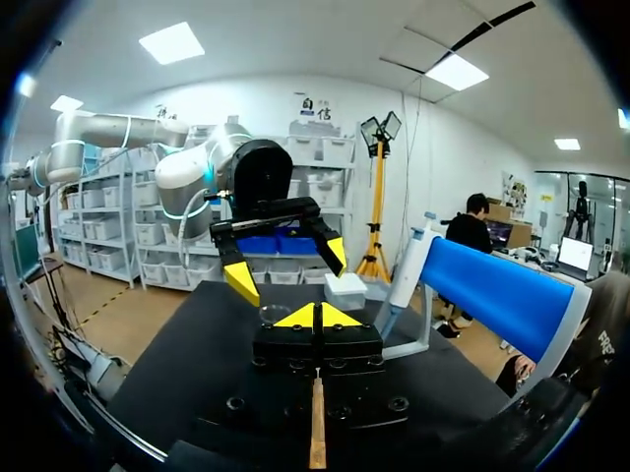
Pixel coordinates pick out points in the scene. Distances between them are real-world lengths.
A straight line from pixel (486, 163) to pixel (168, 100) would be 5.04 metres long.
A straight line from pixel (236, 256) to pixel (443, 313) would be 2.09 metres long.
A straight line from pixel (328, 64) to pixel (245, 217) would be 2.48 metres long.
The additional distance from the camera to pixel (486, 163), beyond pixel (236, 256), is 2.43 metres.
